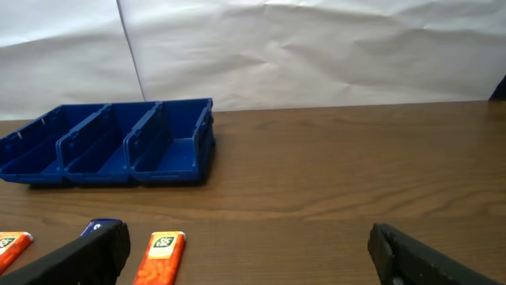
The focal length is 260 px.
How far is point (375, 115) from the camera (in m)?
0.553
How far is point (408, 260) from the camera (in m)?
0.076
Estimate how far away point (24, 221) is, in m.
0.342
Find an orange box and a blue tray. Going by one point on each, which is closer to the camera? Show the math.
Orange box: at (156, 272), depth ~ 25.0 cm
Blue tray: at (139, 142), depth ~ 37.6 cm
Depths: 25.0 < 37.6
Closer to the camera: orange box
